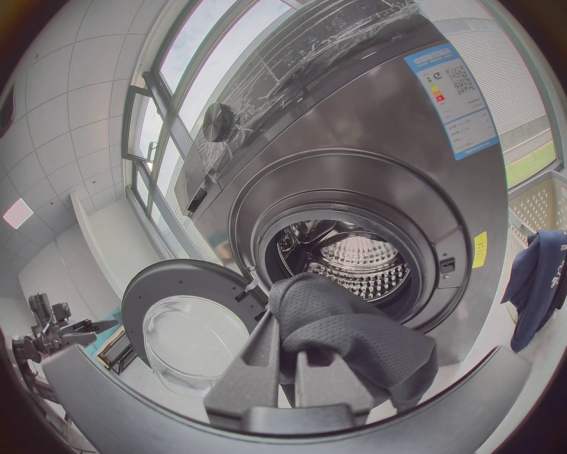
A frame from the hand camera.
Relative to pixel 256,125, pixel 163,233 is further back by 276.9cm.
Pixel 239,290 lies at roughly 34.2cm from the camera.
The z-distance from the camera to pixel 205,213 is 32.9cm.
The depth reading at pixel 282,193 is 22.0cm.
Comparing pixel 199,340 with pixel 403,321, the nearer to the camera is pixel 403,321.
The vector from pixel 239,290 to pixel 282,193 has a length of 25.6cm.
